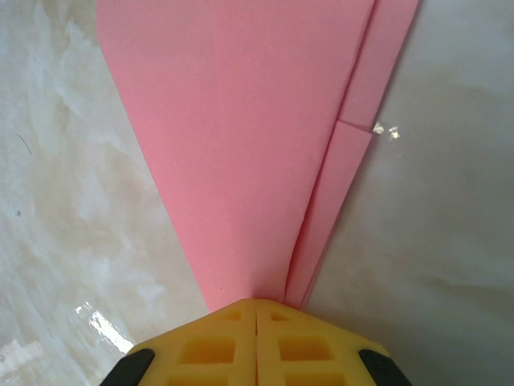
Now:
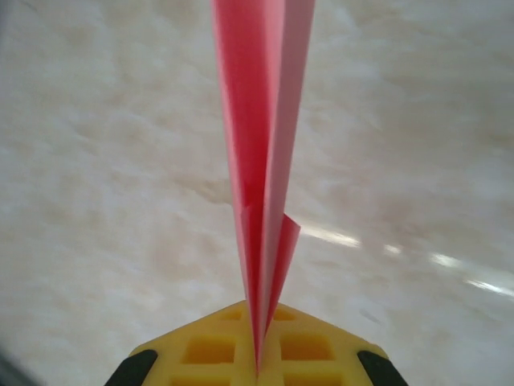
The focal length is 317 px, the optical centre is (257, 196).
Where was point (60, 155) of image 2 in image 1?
out of view
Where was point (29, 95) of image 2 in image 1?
out of view
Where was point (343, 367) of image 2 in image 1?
on the gripper
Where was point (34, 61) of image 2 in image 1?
out of view
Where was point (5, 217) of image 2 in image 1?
out of view
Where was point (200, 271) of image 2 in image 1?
[134, 242]
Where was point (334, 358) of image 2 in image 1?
on the gripper
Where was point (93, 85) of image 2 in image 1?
out of view
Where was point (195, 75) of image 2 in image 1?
out of view
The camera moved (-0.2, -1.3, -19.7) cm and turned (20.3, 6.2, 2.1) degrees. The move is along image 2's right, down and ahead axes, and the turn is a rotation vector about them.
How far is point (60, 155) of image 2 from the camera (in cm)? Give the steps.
In image 1: out of view, so can't triangulate
Depth ≈ 39.6 cm
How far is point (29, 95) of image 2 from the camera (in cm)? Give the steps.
In image 1: out of view, so can't triangulate
Depth ≈ 43.8 cm
